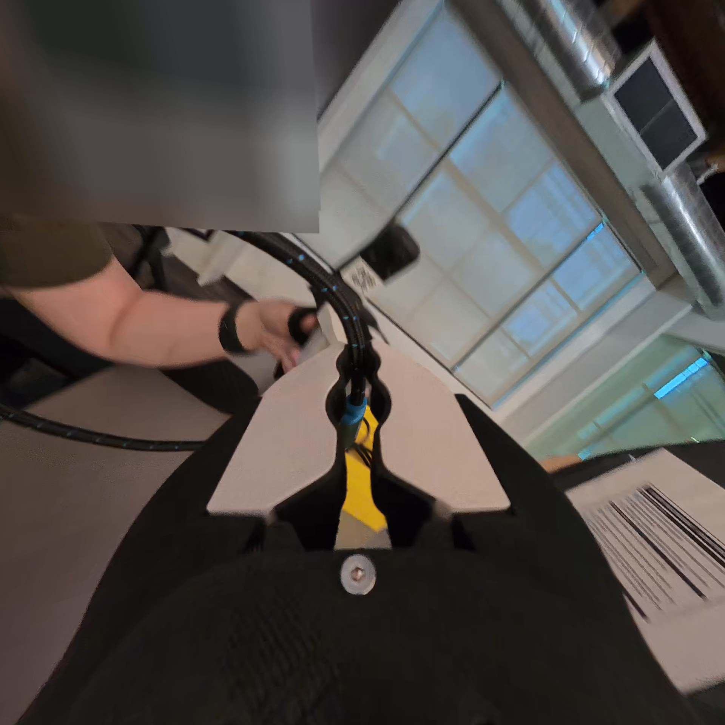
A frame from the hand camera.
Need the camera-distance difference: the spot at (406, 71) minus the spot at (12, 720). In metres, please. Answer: I'd say 2.23 m.
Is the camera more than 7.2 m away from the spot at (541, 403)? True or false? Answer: False
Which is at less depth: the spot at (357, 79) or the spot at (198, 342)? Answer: I'd say the spot at (198, 342).
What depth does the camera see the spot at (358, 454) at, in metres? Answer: 0.70 m or so.
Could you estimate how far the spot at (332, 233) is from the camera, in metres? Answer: It's roughly 2.83 m from the lens.
